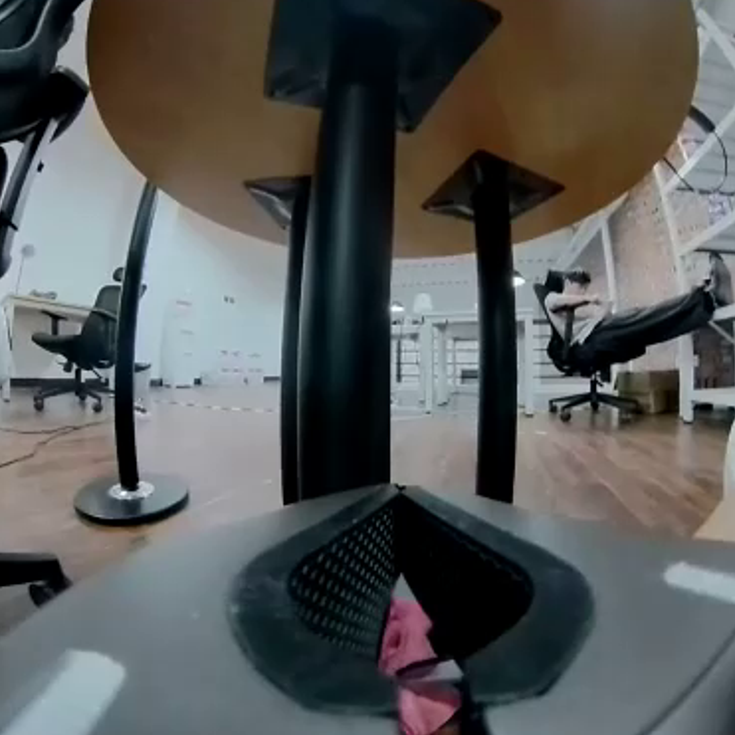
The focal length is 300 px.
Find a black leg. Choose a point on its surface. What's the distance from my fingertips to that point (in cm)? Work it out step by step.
Where the fingertips would meet: pixel (416, 478), depth ≈ 11.0 cm
Black leg: pixel (343, 337), depth ≈ 21.2 cm
Forward = object depth − fingertip depth = 21.2 − 11.0 = 10.2 cm
Right of the fingertips ≈ -4.6 cm
Down from the fingertips ≈ -5.6 cm
Straight-line distance = √(forward² + right² + down²) = √(10.2² + (-4.6)² + (-5.6)²) = 12.5 cm
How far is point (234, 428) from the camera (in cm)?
146.8
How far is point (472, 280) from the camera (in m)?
4.882
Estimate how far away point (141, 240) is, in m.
0.594
